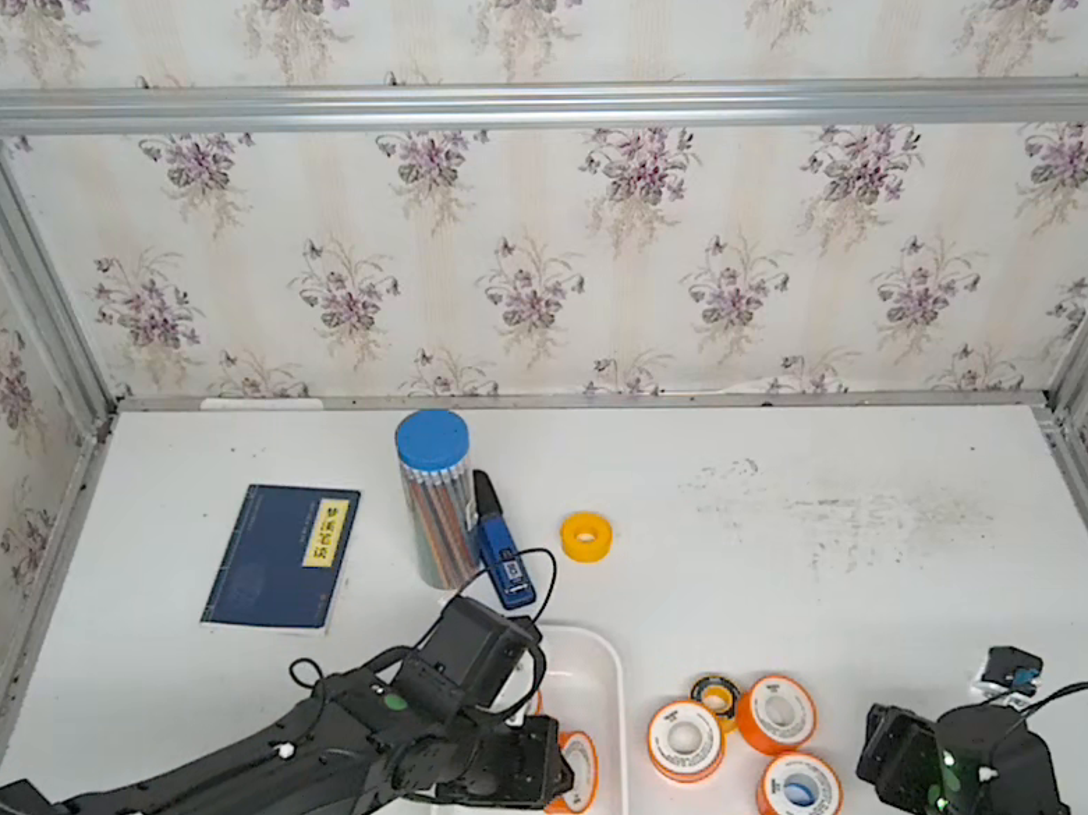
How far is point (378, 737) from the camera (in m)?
0.599
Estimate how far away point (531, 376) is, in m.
1.251
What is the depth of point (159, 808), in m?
0.489
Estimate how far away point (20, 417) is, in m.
1.115
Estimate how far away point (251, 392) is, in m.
1.260
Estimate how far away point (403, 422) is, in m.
0.933
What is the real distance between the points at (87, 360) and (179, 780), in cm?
83.4
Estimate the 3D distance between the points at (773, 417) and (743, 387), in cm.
6.0
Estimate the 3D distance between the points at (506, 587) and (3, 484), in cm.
55.7
